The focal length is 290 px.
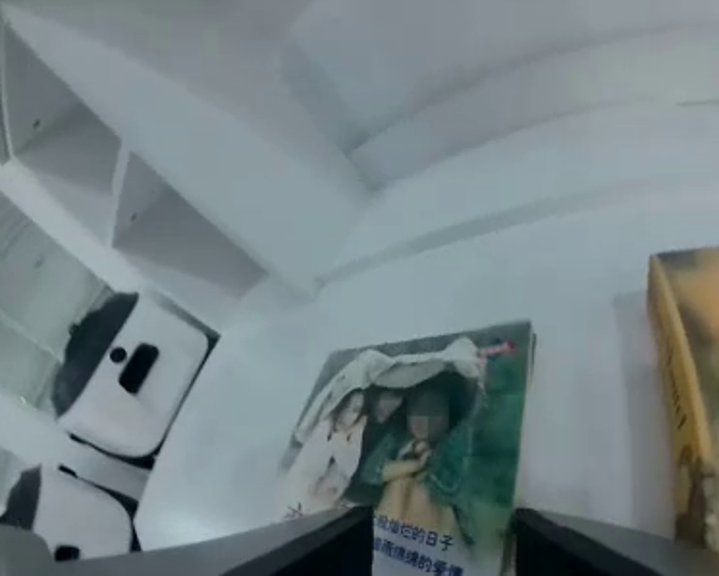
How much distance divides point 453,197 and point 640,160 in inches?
6.81

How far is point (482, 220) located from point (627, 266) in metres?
0.12

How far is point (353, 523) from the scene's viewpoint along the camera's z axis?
72 mm

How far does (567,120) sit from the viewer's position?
27.4 centimetres

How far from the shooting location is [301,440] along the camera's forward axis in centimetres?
17.5

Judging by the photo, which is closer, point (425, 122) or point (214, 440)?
point (214, 440)

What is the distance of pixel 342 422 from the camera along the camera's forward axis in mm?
158

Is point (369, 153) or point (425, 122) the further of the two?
point (369, 153)

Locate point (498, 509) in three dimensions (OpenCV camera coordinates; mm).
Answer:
(45, 75, 72)

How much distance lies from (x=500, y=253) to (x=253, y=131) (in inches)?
12.26

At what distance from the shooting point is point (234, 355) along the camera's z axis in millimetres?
421

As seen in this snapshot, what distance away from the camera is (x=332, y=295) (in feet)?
1.04

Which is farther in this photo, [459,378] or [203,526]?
[203,526]

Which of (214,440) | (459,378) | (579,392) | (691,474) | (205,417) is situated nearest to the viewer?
(691,474)

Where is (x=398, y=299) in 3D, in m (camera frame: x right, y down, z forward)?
(0.030, 0.009, 0.232)

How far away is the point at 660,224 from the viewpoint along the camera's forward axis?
11.9cm

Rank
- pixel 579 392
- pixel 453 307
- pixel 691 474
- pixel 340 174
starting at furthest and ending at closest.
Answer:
1. pixel 340 174
2. pixel 453 307
3. pixel 579 392
4. pixel 691 474

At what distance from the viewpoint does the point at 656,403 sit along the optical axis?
0.222 ft

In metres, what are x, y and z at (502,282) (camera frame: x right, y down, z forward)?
(0.088, -0.007, 0.171)

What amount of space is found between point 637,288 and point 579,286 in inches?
1.22

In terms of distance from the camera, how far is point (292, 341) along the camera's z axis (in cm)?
31.1

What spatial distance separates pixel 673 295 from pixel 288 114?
43.9 cm

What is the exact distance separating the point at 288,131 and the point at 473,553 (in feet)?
1.46
